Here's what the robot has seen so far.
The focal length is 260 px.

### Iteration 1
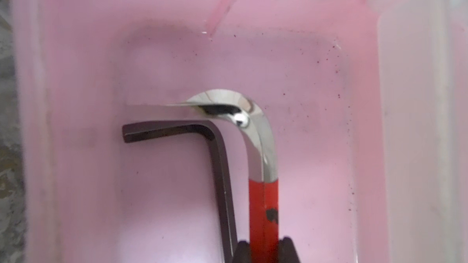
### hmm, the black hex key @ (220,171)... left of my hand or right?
left


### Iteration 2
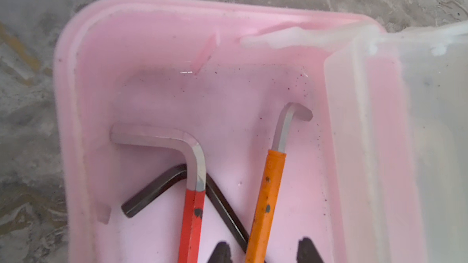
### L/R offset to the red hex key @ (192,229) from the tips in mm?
left by 36

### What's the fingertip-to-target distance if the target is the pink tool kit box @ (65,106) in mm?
79


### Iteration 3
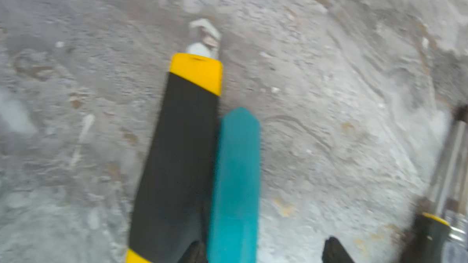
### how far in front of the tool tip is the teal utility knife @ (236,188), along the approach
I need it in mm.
51

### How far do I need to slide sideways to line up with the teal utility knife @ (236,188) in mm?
left by 14


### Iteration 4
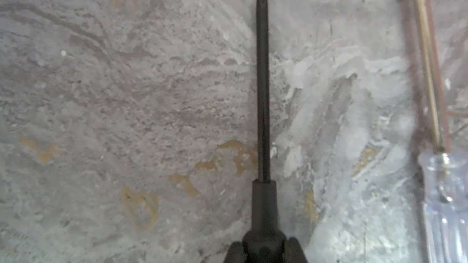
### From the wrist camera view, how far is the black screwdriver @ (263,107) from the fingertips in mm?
50

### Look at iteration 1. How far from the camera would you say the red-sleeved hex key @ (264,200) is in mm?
90

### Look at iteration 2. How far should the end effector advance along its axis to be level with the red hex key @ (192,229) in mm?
36

